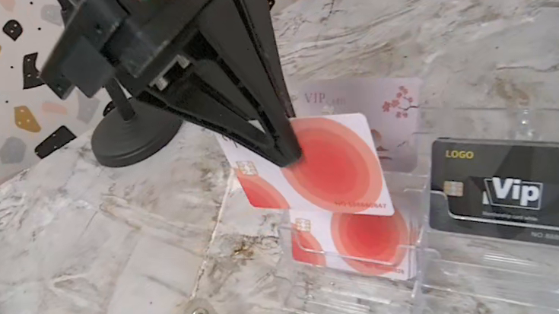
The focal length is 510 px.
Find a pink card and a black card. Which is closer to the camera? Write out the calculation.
Pink card: at (336, 181), depth ≈ 26.7 cm
Black card: at (519, 190), depth ≈ 29.4 cm
Comparison: 26.7 < 29.4
Closer to the camera: pink card
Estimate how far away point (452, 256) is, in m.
0.367
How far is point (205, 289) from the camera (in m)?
0.422
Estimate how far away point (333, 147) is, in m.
0.253
